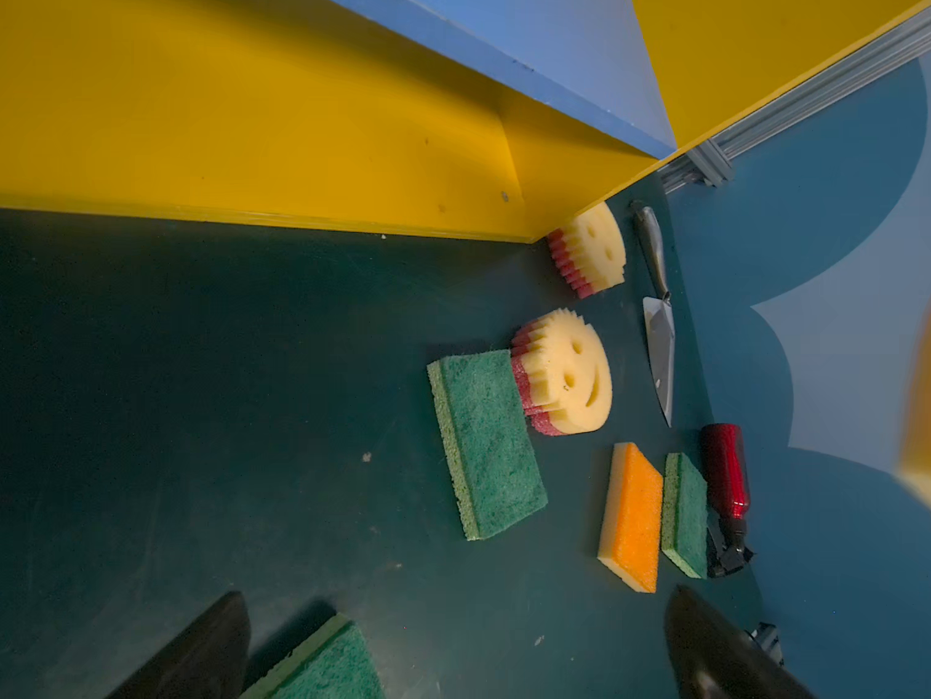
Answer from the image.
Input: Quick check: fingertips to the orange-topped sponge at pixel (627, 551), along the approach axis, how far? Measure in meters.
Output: About 0.203 meters
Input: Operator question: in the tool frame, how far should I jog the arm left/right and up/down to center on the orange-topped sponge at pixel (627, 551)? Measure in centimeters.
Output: Right 15.8 centimeters; down 21.4 centimeters
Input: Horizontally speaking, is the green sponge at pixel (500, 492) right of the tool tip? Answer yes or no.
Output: Yes
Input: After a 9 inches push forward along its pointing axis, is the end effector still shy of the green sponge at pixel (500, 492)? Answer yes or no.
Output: No
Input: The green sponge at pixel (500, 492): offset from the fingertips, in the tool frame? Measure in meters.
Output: Right 0.033 meters; down 0.108 meters; forward 0.157 meters
